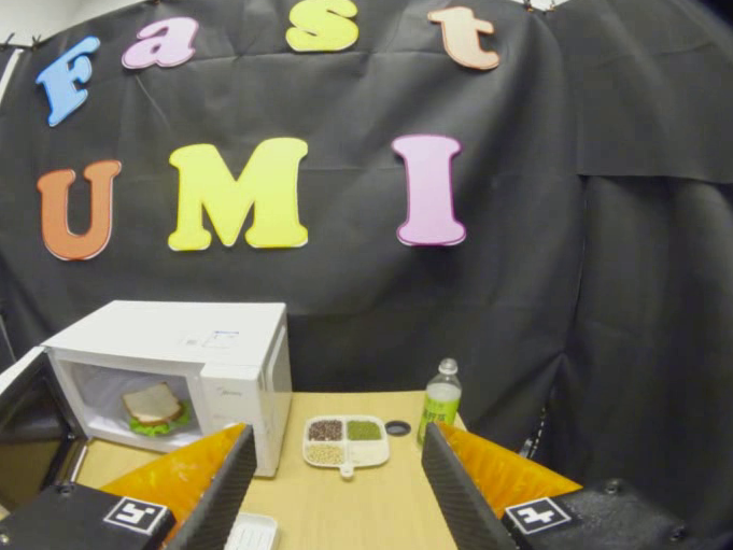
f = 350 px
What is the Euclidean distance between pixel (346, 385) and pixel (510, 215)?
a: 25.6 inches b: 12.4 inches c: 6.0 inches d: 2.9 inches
a

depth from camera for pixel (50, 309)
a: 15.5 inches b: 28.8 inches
b

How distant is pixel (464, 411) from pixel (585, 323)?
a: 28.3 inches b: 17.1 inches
b

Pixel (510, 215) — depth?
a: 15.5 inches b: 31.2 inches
b

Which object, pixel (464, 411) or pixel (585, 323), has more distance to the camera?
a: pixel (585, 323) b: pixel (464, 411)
b

